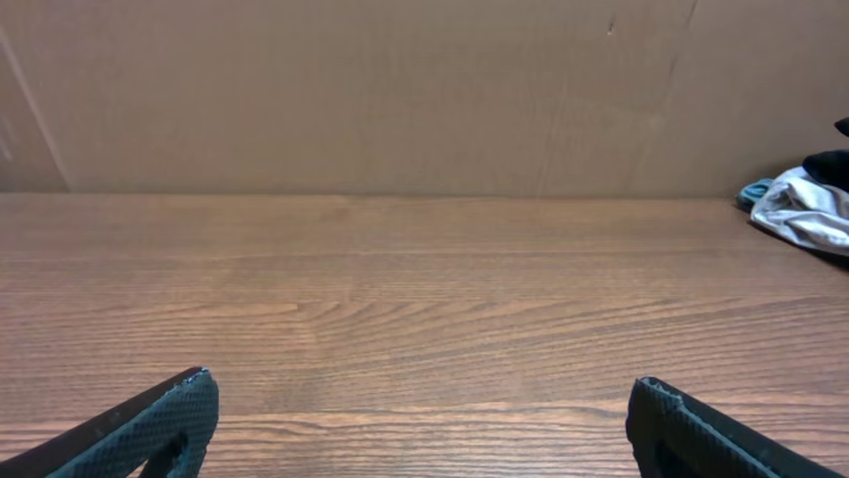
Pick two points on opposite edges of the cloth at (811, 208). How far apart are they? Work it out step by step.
True size ≈ 7.7 cm
Edge pixels: (794, 242), (824, 186)
Size in the image = sqrt((824 - 794)^2 + (242 - 186)^2) = 64 px
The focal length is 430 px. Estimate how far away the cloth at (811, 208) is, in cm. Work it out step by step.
Depth = focal length * true size / size in the image = 430 * 7.7 / 64 = 51.7 cm
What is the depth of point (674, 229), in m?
0.575
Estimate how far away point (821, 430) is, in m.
0.300
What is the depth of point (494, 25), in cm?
50.7
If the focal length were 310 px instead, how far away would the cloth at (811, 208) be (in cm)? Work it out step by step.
Depth = focal length * true size / size in the image = 310 * 7.7 / 64 = 37.3 cm
